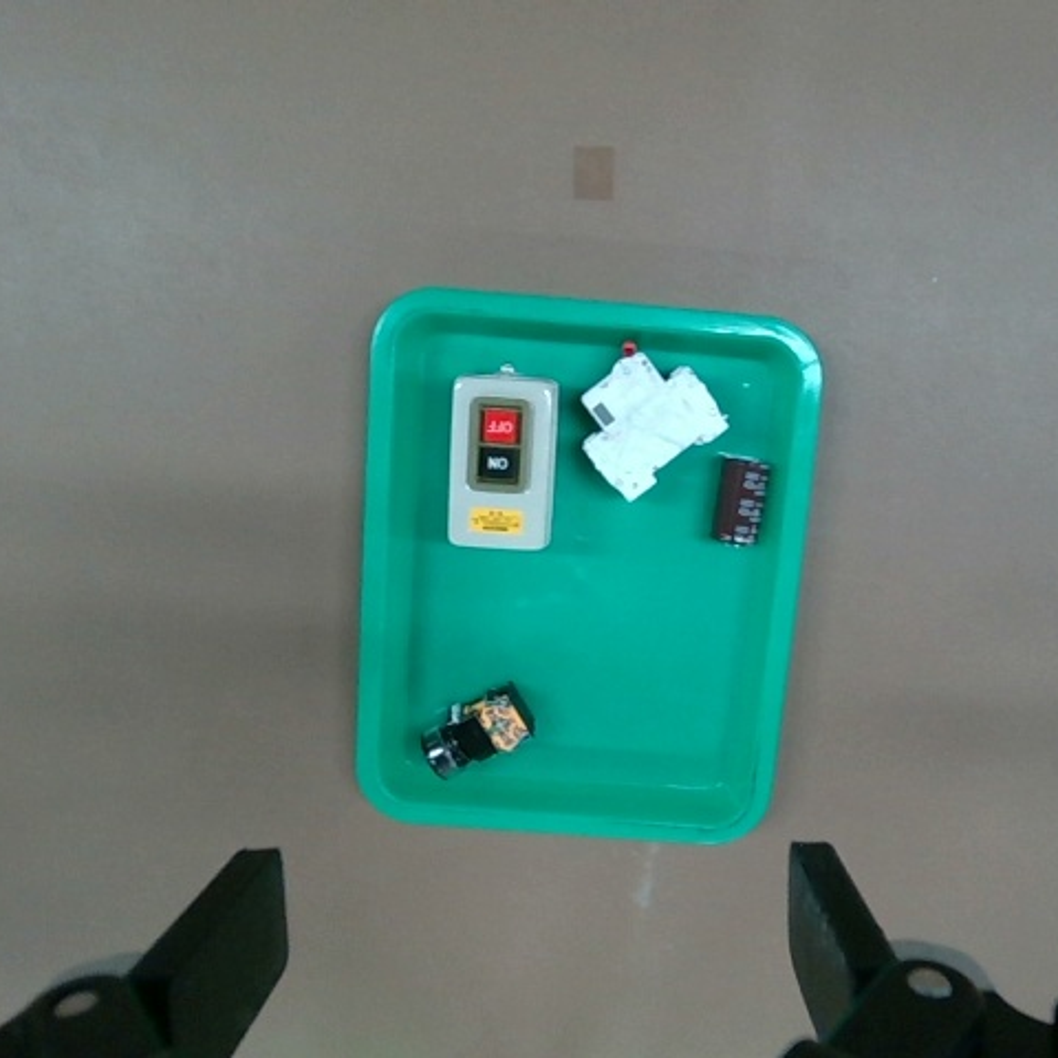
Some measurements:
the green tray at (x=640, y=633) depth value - 21.8 in
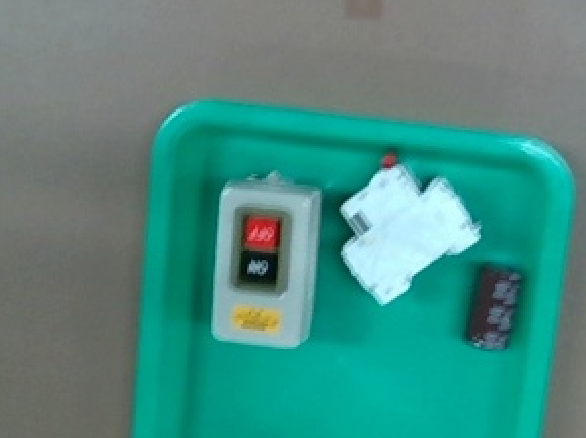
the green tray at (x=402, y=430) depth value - 21.0 in
